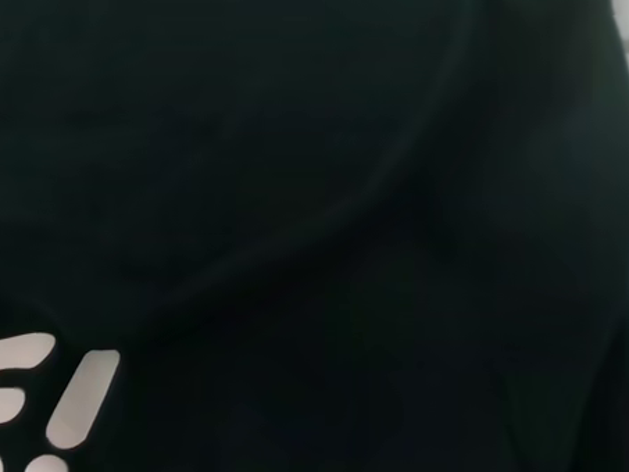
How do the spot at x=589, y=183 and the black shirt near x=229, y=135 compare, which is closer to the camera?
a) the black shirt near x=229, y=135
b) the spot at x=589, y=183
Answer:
b
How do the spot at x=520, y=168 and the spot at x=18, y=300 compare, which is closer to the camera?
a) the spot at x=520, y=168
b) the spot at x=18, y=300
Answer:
a
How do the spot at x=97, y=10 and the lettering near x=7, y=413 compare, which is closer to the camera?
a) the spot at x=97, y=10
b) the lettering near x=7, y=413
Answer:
b
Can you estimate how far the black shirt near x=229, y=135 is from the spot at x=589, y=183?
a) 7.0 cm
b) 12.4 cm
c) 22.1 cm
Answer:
b
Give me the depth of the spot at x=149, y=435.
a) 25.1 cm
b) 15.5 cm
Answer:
a
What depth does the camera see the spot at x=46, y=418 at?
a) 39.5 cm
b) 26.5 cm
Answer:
b
